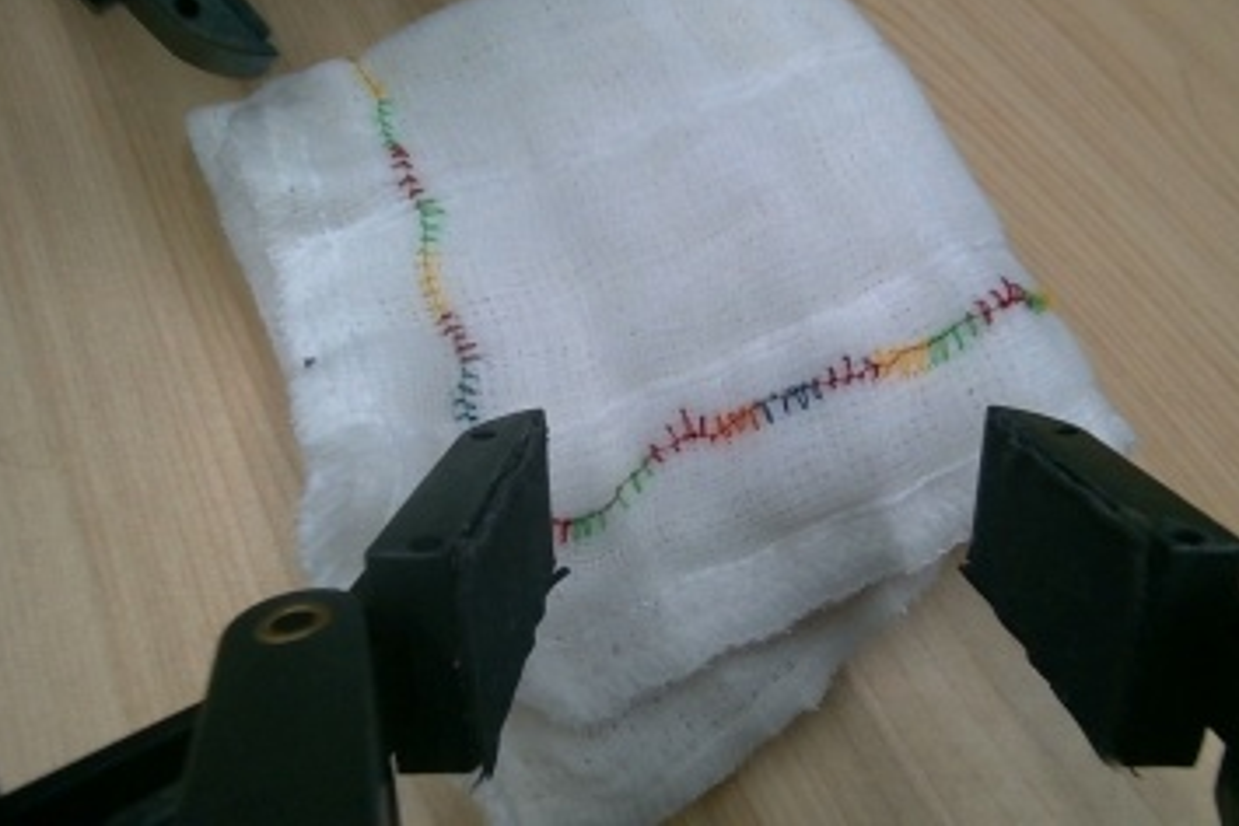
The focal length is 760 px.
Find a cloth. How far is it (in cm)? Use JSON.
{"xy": [614, 211], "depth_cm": 13.0}
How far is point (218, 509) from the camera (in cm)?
12.8
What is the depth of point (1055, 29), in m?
0.207
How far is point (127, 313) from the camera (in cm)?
14.1
